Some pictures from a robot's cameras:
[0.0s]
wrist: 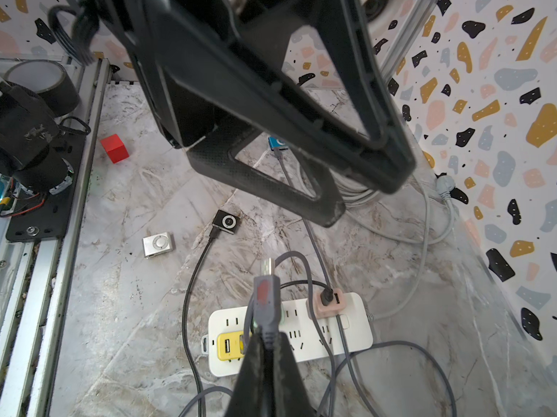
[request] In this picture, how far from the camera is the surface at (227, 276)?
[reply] 379 mm
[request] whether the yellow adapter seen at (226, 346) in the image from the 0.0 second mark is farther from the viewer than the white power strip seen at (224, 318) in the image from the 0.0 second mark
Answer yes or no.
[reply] No
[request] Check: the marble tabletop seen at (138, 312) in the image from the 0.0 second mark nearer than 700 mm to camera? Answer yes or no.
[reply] Yes
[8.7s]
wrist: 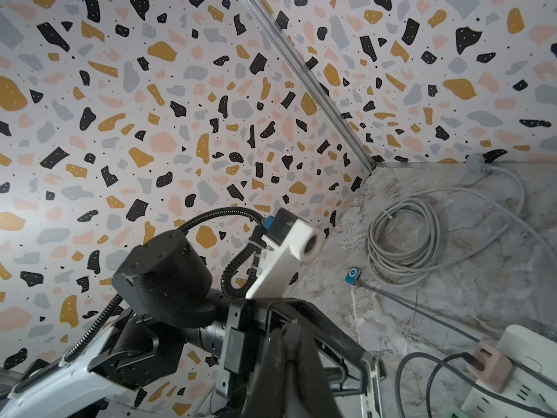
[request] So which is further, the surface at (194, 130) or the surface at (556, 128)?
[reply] The surface at (194, 130)
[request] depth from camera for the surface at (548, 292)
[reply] 325 mm
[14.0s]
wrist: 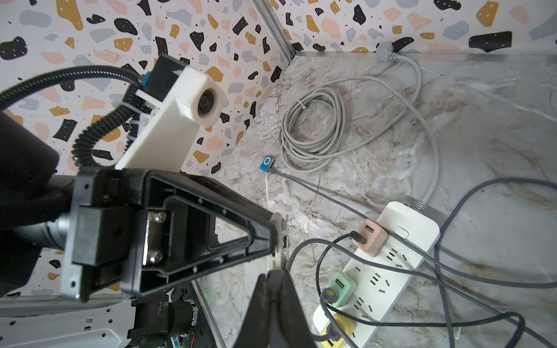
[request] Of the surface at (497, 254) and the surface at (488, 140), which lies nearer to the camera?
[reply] The surface at (497, 254)
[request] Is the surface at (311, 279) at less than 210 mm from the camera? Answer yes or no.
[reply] No
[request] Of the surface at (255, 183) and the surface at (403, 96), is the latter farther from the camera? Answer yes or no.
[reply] No
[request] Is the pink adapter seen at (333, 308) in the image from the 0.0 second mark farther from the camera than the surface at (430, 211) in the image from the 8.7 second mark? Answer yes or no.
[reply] No
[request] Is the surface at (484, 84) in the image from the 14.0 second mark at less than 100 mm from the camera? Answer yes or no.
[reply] No
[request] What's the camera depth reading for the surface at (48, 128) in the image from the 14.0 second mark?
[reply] 443 mm
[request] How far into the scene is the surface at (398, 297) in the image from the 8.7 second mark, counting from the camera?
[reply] 484 mm
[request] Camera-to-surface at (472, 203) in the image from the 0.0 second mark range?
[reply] 535 mm
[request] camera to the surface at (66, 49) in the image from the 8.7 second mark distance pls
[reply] 537 mm
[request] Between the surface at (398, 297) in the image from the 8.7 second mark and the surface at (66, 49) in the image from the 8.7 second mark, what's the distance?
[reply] 876 mm
